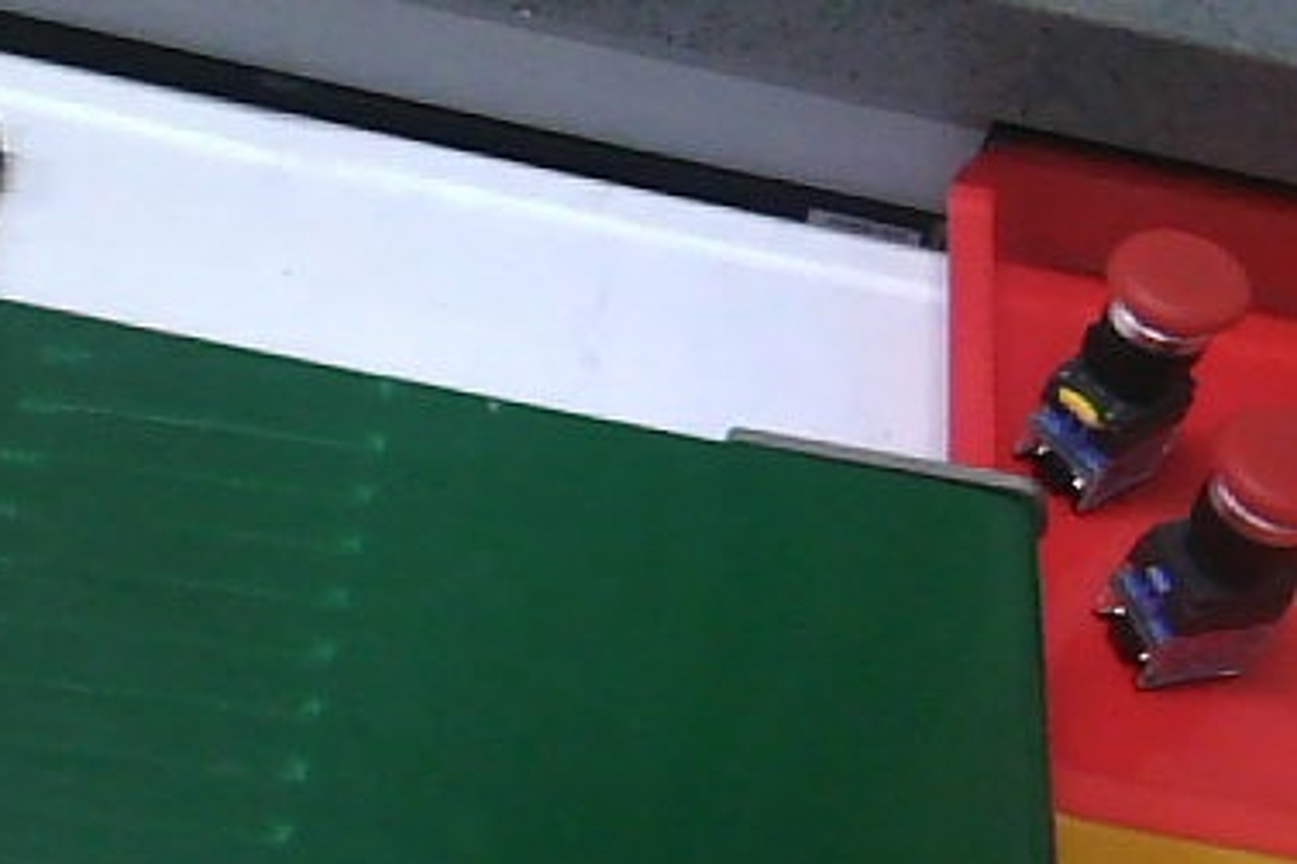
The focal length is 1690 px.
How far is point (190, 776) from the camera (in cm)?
32.9
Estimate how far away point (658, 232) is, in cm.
54.8
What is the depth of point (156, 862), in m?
0.317
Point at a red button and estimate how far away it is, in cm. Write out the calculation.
Position in the image: (1178, 283)
Edge pixels: (1133, 237), (1223, 327)
Size in the image = sqrt((1223 - 1133)^2 + (327 - 237)^2) = 127 px
Physical size ≈ 3.4 cm
Distance = focal length * physical size / size in the image = 1690 * 3.4 / 127 = 45.2 cm
